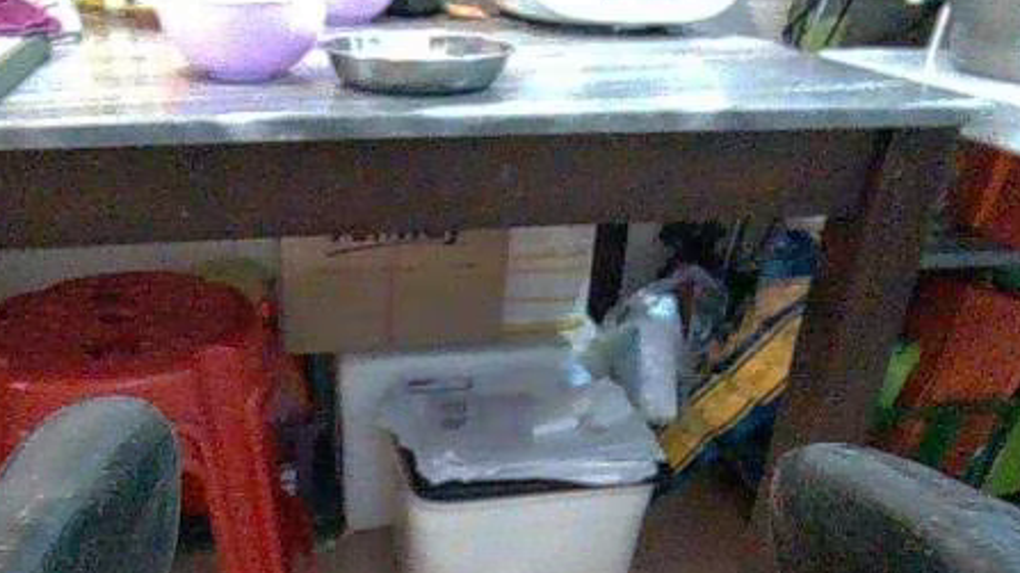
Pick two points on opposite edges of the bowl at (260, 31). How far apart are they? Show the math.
Actual span ≈ 11.9 cm
Endpoints: (168, 35), (321, 30)
Apparent span = √((321 - 168)² + (35 - 30)²) = 153 px
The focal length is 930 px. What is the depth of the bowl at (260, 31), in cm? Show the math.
Depth = focal length · actual span / apparent span = 930 · 11.9 / 153 = 72.3 cm
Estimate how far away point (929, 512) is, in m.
0.08
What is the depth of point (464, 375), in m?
1.25
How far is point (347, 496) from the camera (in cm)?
134.6
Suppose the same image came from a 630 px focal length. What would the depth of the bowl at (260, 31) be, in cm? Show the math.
Depth = focal length · actual span / apparent span = 630 · 11.9 / 153 = 49.0 cm
